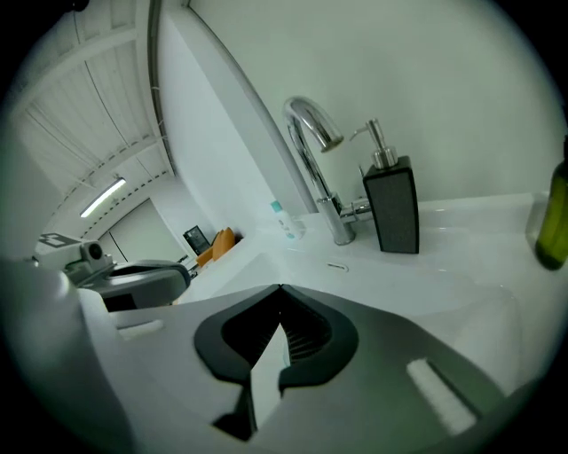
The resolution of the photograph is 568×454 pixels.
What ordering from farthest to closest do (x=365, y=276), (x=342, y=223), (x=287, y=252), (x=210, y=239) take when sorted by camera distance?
(x=210, y=239) → (x=287, y=252) → (x=342, y=223) → (x=365, y=276)

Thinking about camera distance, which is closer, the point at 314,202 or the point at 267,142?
the point at 267,142

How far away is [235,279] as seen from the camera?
43.1cm

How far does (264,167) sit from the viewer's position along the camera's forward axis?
474 mm

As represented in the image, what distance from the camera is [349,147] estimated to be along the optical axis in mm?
357

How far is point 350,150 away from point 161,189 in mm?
4424

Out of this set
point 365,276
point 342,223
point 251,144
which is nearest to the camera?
point 365,276

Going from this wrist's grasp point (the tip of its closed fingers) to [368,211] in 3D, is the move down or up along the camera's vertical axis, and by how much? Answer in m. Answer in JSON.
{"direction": "up", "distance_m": 0.073}

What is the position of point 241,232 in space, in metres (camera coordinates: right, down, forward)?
(-0.408, 0.096, 1.246)

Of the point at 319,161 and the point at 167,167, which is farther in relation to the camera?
the point at 167,167

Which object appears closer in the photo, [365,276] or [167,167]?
[365,276]

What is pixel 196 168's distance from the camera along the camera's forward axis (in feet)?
3.773

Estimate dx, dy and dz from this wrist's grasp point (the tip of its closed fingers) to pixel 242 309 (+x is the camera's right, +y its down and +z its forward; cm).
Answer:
(-1.7, -0.2, -3.9)

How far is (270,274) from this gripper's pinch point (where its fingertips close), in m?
0.395

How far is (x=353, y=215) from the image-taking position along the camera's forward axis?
0.757 ft

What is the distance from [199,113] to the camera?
20.55 inches

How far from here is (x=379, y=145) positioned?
0.135m

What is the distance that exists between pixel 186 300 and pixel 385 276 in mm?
645

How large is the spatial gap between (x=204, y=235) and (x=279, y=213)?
12.472 feet

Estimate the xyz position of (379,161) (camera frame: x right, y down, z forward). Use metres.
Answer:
(0.121, -0.078, 0.142)

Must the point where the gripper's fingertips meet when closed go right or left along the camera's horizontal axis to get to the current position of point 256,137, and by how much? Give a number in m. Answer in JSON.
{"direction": "left", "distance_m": 0.101}

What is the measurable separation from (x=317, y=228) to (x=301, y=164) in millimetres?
283

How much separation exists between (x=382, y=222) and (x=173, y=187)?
438.9 cm

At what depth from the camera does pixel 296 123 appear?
16.2cm

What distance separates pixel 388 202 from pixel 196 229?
12.802ft

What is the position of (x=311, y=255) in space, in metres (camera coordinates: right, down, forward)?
(0.066, 0.079, 0.312)

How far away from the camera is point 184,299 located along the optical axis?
43.7 centimetres
